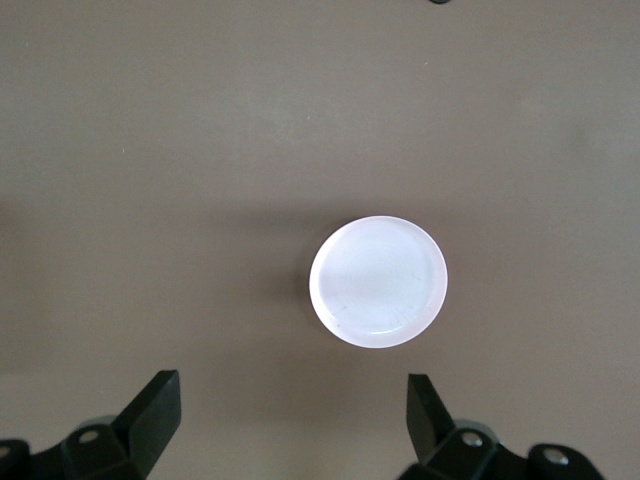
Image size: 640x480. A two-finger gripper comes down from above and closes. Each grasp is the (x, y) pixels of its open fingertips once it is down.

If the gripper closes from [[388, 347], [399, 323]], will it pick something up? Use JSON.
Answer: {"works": false, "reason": "slips"}

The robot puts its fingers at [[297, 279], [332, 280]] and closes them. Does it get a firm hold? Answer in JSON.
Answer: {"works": true}

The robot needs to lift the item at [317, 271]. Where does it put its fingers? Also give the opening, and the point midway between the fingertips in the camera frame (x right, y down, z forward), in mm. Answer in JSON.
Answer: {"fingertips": [[303, 278], [328, 282]], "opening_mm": 35, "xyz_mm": [-9, 53, 529]}

